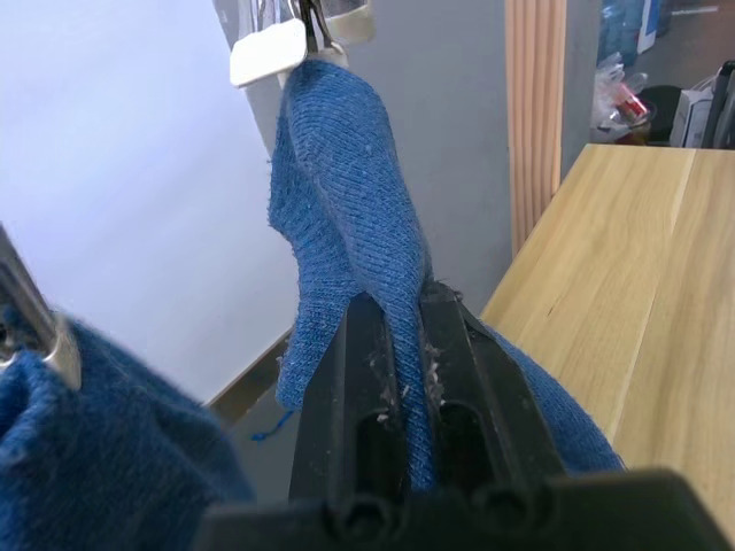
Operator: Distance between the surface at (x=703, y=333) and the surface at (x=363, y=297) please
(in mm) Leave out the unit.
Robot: 263
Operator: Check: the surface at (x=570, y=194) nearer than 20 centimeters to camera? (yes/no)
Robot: no
